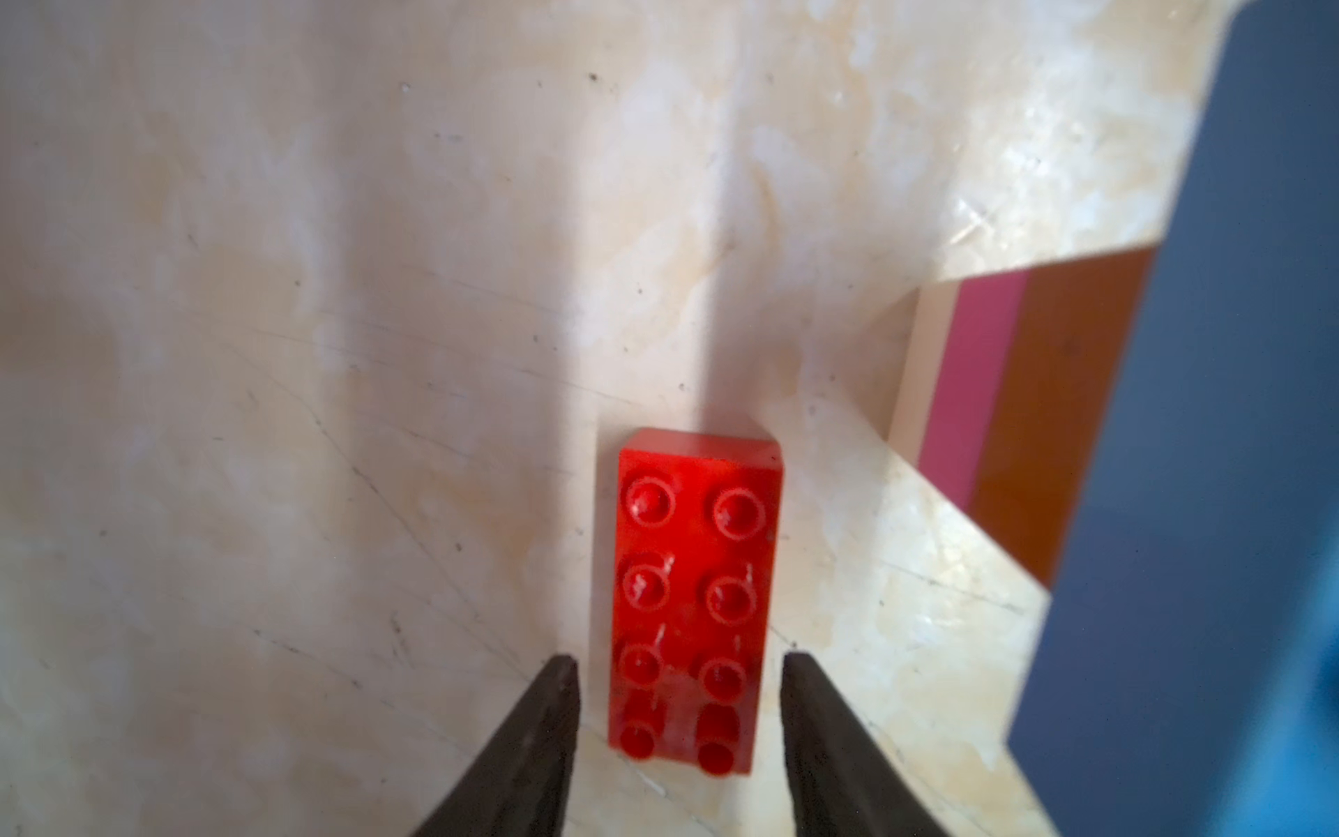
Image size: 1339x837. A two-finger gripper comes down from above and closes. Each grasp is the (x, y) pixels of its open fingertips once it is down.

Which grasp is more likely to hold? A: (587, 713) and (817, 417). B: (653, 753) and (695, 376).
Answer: B

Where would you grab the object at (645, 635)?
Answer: [[582, 597], [814, 649]]

